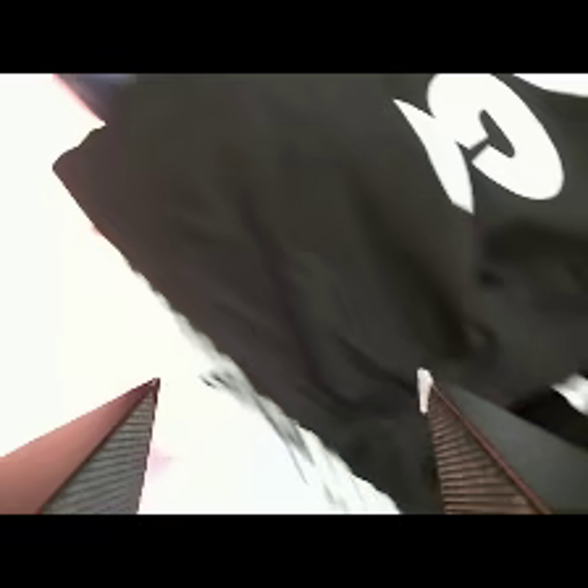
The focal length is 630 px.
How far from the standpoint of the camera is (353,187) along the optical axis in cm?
34.6

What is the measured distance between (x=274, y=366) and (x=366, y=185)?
111 mm

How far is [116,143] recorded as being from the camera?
1.111 feet

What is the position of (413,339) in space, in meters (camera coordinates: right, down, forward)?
(0.078, 0.020, 0.353)

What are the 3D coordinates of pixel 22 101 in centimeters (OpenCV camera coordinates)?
(-13.9, -11.2, 34.7)

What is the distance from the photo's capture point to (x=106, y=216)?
342 millimetres

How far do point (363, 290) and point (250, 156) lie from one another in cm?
9.5

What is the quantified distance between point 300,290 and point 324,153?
0.251ft

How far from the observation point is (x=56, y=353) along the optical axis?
1.160 ft

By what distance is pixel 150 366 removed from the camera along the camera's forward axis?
0.360 meters

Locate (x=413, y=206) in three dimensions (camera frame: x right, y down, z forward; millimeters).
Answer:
(76, -53, 345)

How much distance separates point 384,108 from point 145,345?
189mm

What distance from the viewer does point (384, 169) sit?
0.346 m

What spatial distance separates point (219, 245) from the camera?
1.122ft

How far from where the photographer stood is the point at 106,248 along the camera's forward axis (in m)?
0.356

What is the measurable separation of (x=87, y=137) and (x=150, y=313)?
0.102 metres

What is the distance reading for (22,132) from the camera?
35.2 centimetres

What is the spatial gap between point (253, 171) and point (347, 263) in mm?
72
